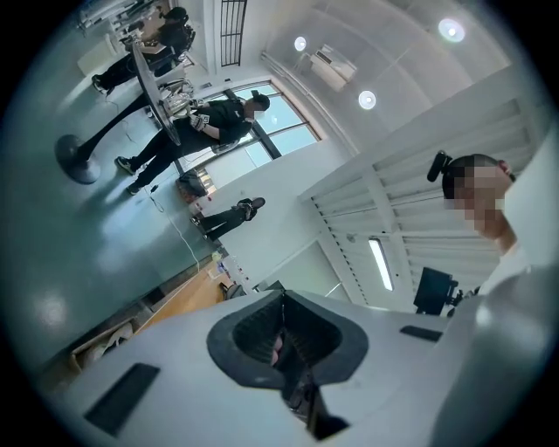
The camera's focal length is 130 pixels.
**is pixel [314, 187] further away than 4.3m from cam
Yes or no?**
no

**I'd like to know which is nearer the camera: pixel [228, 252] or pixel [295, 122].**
pixel [228, 252]

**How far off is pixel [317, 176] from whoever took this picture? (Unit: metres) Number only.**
3.70

